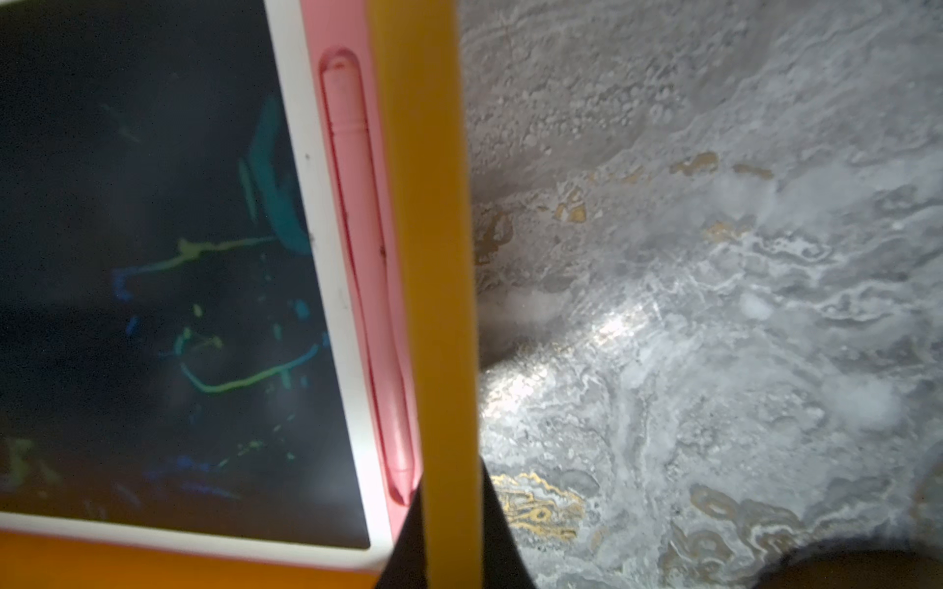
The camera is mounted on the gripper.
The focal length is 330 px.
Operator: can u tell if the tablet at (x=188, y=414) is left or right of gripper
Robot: left
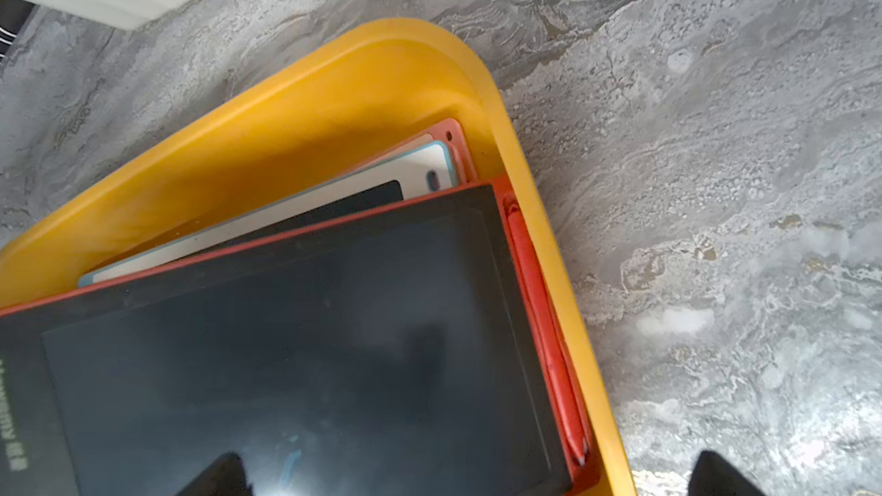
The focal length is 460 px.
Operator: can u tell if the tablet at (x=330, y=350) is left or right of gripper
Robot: left
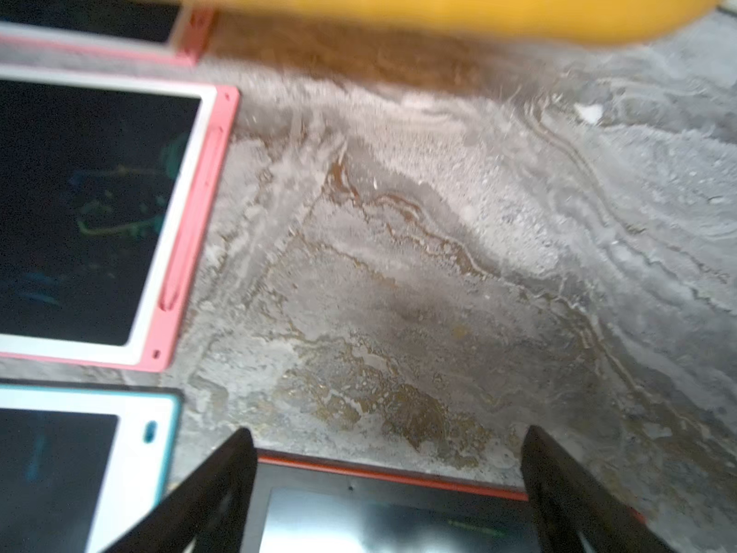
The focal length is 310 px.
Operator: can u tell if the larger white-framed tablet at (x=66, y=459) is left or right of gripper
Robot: left
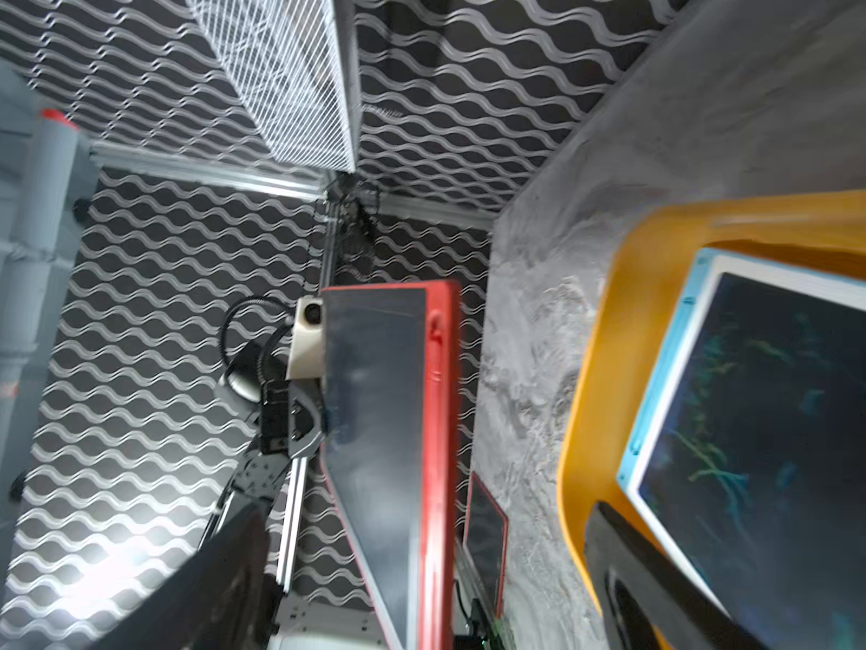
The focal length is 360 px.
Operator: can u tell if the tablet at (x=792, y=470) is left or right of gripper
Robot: right
